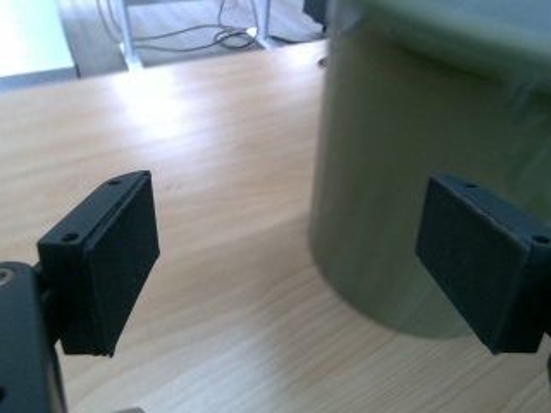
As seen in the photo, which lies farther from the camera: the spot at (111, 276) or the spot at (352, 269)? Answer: the spot at (352, 269)
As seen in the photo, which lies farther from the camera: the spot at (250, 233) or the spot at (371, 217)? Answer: the spot at (250, 233)
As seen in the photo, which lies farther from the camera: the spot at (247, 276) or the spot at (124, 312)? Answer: the spot at (247, 276)
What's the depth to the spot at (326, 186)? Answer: 232mm
